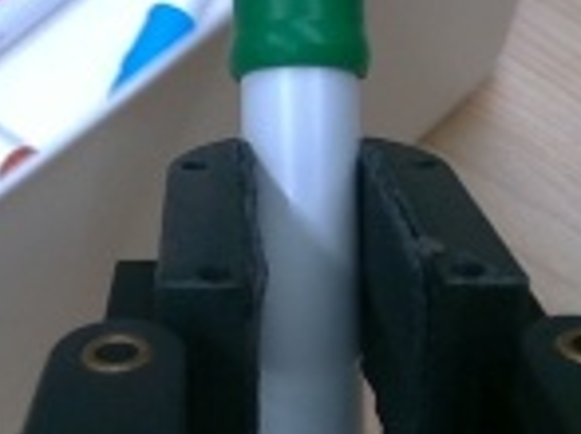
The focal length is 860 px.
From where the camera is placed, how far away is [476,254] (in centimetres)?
7.8

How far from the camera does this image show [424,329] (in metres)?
0.075

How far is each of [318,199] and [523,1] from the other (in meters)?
0.222

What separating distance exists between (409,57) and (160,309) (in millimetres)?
145

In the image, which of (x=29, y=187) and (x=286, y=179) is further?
(x=29, y=187)

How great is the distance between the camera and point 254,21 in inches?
3.93

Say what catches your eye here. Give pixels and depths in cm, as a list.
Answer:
- pale grey barrel (302,254): 9.5 cm

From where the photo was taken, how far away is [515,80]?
0.282 metres

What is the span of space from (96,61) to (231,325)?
24.1 centimetres

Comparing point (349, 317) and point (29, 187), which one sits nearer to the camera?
point (349, 317)

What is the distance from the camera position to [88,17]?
0.994 feet

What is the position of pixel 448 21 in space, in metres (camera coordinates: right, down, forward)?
(0.038, -0.048, 0.208)

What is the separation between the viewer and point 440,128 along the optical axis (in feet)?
0.917

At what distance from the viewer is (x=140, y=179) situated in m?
0.153

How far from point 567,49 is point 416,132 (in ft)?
0.213

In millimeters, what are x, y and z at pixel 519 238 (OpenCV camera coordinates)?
(68, 6, 266)

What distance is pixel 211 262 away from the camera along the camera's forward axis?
0.077 meters
